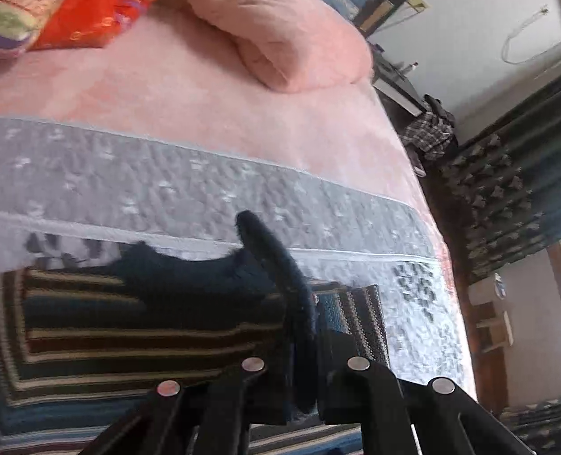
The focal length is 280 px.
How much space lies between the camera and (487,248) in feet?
6.035

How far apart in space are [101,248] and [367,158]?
633 mm

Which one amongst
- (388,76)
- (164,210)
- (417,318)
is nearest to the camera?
(164,210)

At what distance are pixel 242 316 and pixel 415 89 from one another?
2168 millimetres

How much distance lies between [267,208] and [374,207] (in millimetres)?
282

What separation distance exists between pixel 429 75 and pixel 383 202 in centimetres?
173.4

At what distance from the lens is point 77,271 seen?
0.236 meters

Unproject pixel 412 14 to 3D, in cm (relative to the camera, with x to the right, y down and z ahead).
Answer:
(77.0, -134.0, 118.0)

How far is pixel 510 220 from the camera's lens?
169.5 cm

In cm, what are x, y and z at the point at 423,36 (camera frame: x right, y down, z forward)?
(90.8, -129.6, 132.9)

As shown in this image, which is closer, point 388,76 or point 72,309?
point 72,309

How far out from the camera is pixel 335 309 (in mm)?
380

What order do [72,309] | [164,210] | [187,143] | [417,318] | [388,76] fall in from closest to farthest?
1. [72,309]
2. [164,210]
3. [187,143]
4. [417,318]
5. [388,76]

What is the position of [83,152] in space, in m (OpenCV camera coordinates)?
(-0.269, -0.104, 0.295)

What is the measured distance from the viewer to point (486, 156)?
192.0 cm

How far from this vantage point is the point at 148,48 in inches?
17.47

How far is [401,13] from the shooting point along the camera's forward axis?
1.176 meters

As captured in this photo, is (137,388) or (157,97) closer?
(137,388)

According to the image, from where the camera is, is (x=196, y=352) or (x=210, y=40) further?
(x=210, y=40)

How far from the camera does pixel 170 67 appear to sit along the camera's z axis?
0.453 m

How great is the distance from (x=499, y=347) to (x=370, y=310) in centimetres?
228.5

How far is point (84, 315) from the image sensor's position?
21.9cm

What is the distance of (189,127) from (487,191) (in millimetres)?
2463
